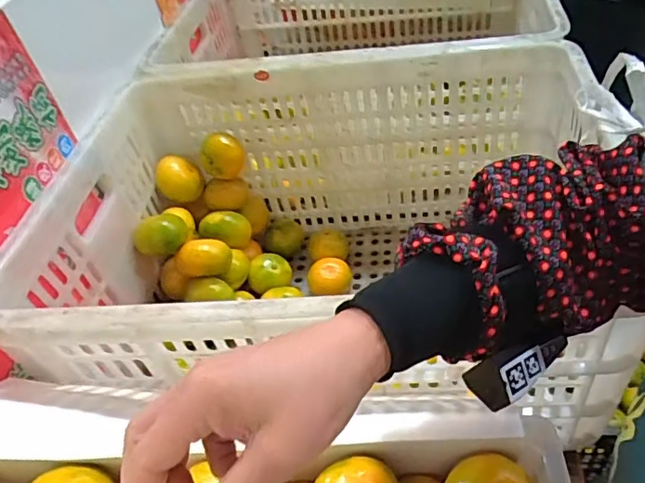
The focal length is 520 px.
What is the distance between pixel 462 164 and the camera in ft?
2.55

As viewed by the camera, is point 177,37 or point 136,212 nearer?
point 136,212

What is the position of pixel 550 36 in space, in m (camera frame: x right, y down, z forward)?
(0.295, -0.265, 0.645)

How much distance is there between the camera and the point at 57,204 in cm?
58.1

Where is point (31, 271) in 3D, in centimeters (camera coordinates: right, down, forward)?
(-27.5, 2.9, 54.3)

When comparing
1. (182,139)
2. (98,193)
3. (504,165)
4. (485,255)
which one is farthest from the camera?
(182,139)

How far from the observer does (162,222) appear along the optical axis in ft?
2.25

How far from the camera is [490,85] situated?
69.6 centimetres

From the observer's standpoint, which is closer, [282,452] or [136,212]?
[282,452]

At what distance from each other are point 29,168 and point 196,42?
1.636 ft

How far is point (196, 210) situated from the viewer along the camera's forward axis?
794 mm

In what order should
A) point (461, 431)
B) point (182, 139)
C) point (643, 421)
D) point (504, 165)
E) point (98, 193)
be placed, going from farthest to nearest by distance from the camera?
point (182, 139), point (98, 193), point (461, 431), point (504, 165), point (643, 421)

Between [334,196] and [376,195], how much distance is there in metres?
0.07

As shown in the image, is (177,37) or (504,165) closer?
(504,165)

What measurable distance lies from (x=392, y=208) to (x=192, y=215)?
309 millimetres

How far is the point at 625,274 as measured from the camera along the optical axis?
0.30 m

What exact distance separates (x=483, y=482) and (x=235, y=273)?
464mm

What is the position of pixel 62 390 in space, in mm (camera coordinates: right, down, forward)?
(-229, 134, 503)

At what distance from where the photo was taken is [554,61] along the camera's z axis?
63.3 centimetres

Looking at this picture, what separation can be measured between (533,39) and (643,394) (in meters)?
0.53

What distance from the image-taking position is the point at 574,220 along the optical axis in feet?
0.97

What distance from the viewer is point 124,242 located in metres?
0.70

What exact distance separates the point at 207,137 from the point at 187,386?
0.56m
